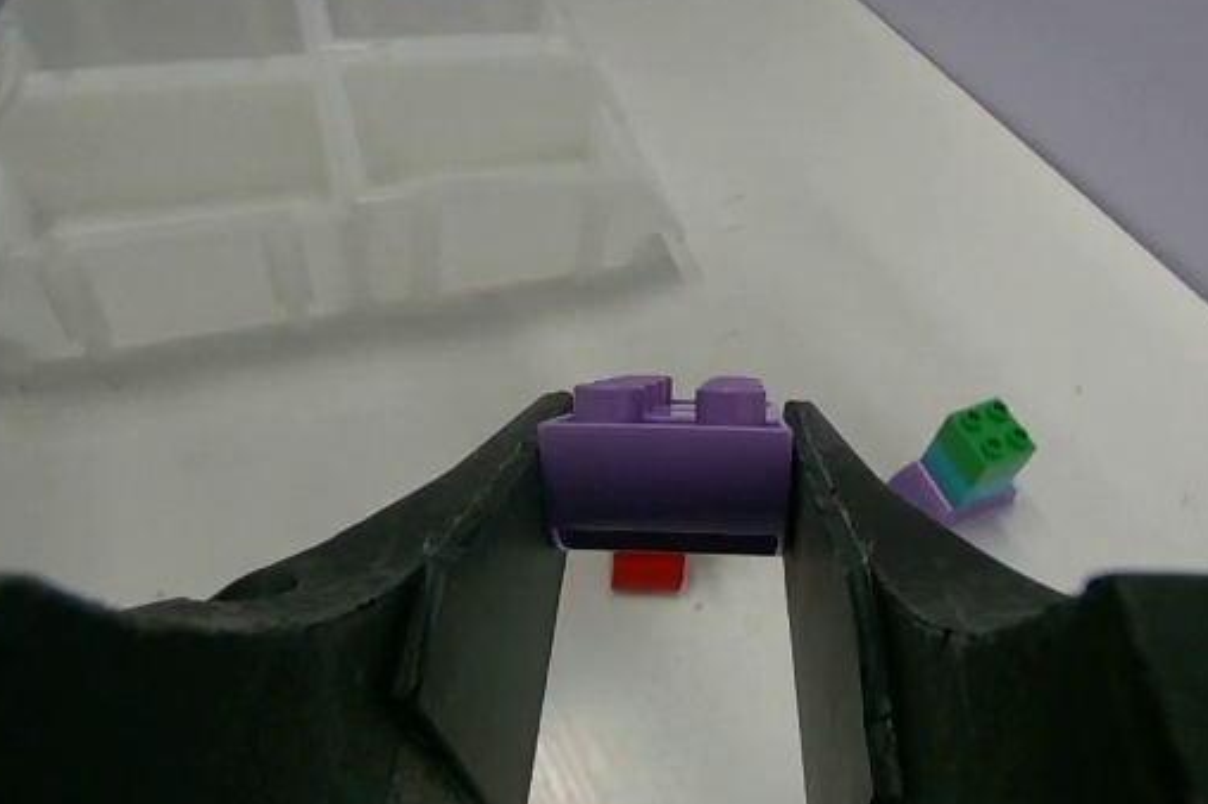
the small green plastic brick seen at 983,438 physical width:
35 mm.
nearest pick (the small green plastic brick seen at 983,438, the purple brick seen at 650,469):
The purple brick.
